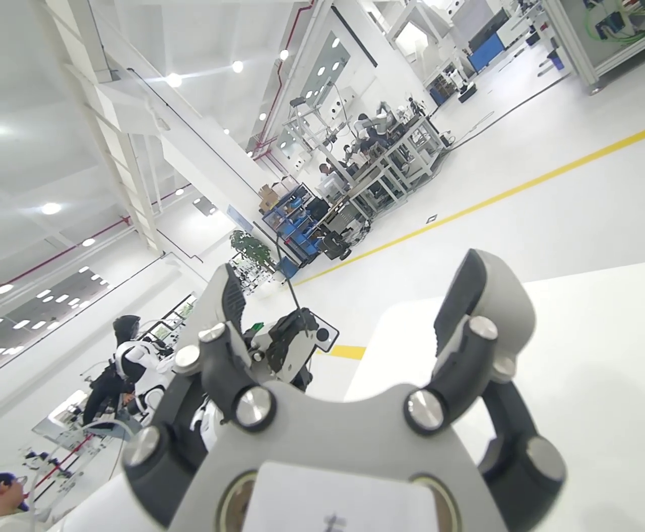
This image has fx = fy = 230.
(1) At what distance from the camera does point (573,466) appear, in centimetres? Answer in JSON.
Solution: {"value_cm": 20.6}
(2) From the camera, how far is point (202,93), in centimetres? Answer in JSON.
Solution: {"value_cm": 527.7}
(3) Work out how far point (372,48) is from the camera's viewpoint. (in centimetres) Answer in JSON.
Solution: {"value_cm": 571.4}
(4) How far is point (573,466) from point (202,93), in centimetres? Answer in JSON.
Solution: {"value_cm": 725.3}
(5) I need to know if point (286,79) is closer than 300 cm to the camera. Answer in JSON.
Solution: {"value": false}
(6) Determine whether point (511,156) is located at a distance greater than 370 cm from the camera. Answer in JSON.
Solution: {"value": false}
